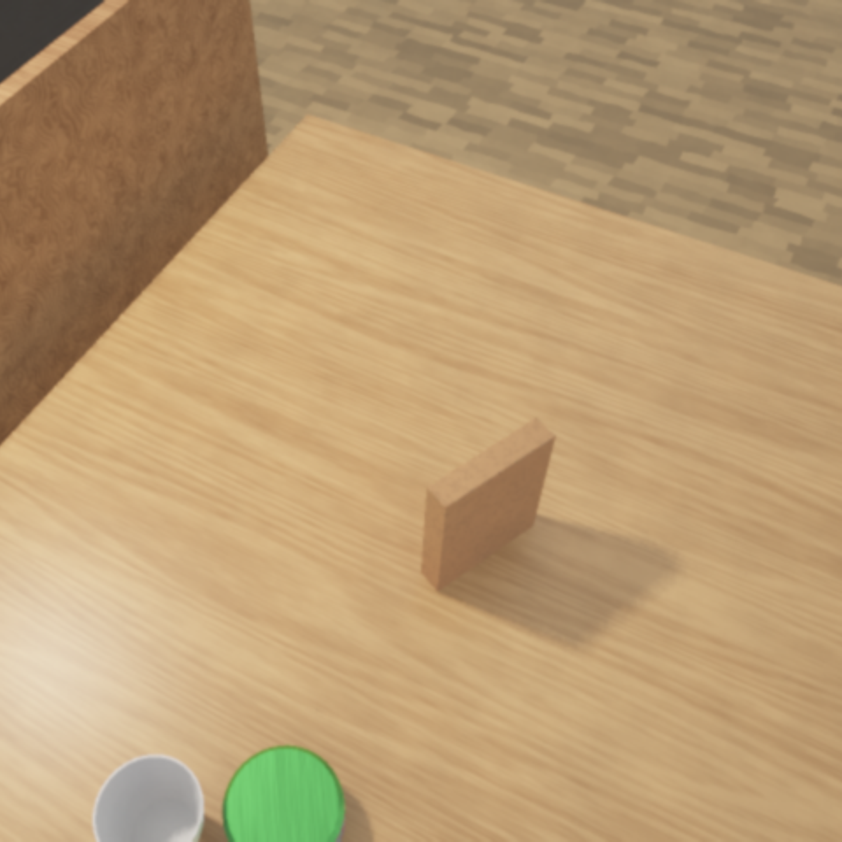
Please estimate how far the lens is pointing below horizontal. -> 54 degrees
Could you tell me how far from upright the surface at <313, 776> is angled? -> 90 degrees
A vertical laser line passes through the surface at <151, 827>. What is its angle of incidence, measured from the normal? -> 0 degrees
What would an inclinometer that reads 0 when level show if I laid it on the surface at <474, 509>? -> 90 degrees
